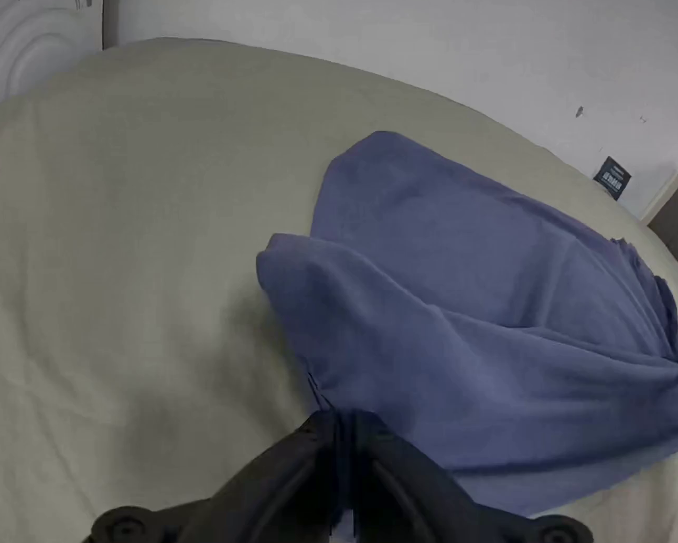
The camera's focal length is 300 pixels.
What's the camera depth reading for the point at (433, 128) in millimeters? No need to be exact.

432

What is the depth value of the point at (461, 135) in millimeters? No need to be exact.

459

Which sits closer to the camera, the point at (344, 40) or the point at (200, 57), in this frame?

point at (200, 57)

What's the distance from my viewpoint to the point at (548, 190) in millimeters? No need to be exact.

419

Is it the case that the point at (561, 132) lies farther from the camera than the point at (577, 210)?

yep

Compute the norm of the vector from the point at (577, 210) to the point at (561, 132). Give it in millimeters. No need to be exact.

578

